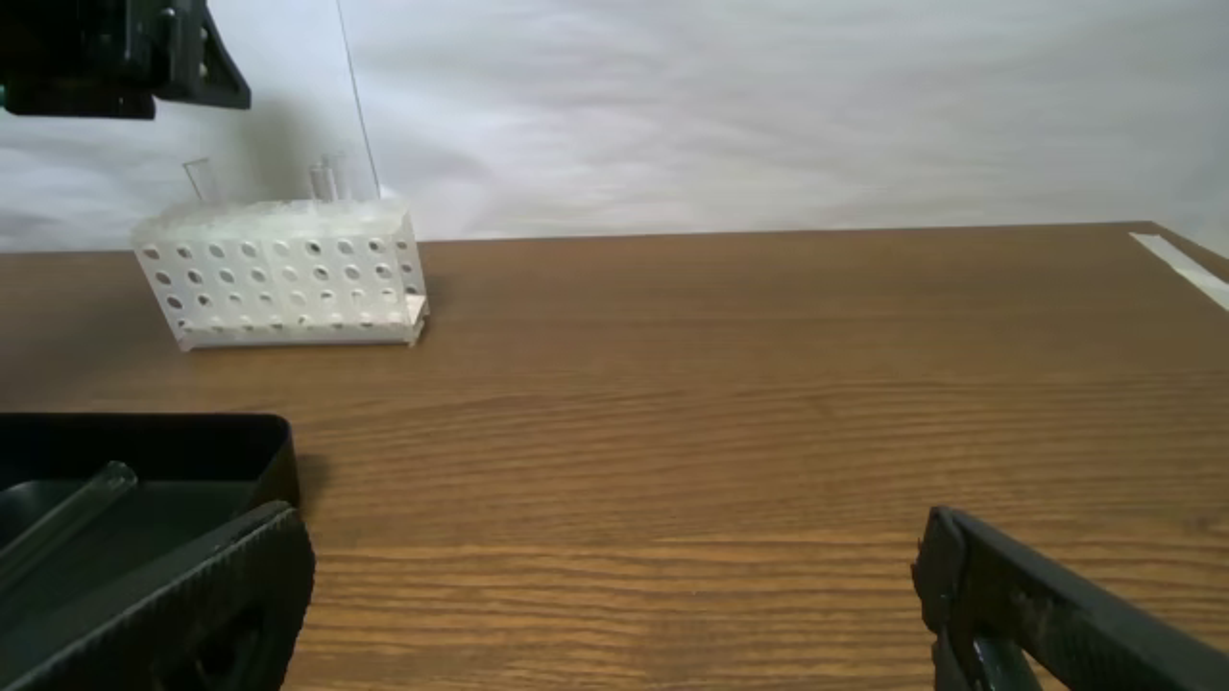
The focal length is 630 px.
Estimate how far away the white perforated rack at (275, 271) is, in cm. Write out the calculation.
Physical size: about 18.6 cm
Edges: (149, 277), (422, 270)
Apparent size = sqrt((422 - 149)^2 + (277 - 270)^2) = 273 px
Distance = focal length * physical size / apparent size = 630 * 18.6 / 273 = 42.9 cm
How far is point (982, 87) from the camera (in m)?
0.549
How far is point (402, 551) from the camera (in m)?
0.304
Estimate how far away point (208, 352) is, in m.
0.462
